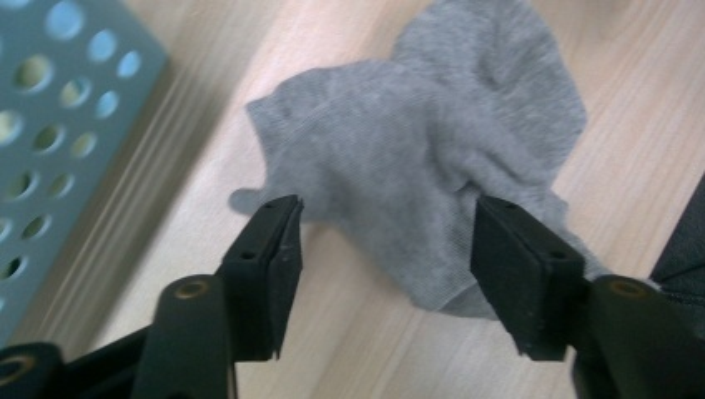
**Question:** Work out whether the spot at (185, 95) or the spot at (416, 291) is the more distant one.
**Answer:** The spot at (185, 95)

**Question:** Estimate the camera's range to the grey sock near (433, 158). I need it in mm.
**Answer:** 128 mm

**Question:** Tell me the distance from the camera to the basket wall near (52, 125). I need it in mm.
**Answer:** 98 mm

